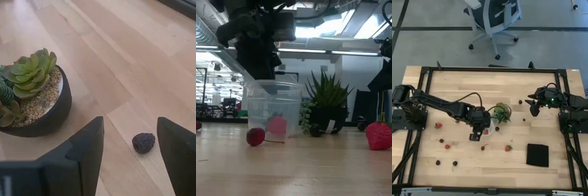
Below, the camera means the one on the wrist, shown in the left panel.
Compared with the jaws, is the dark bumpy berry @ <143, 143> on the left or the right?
The answer is right.
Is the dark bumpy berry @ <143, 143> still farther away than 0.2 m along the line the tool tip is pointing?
No
